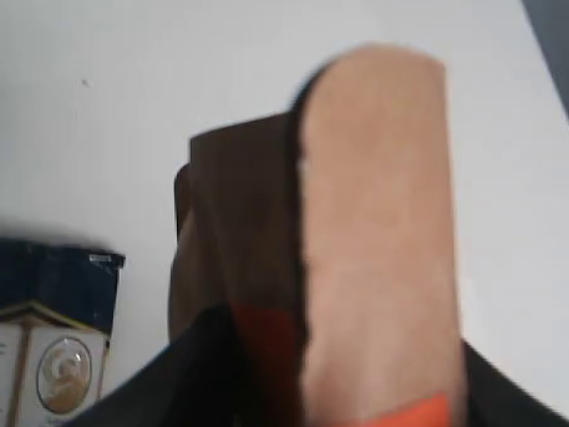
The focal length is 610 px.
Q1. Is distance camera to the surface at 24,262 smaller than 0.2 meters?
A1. No

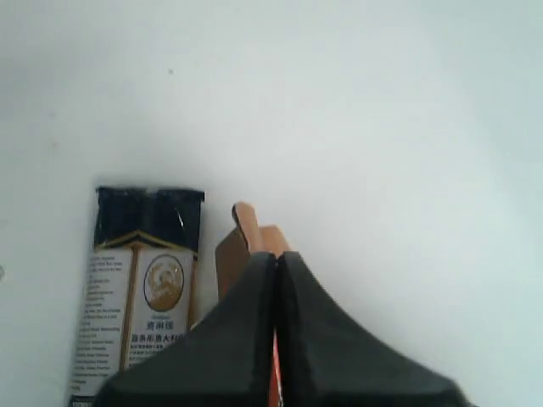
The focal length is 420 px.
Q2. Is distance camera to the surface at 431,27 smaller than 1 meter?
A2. Yes

